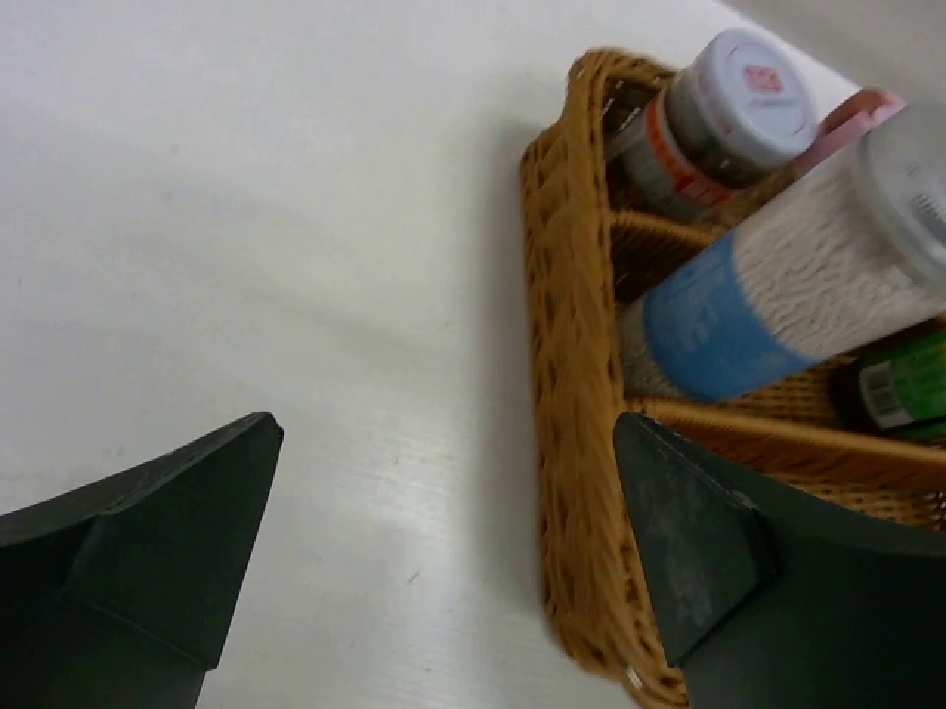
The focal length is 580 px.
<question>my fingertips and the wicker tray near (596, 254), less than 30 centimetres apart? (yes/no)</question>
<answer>yes</answer>
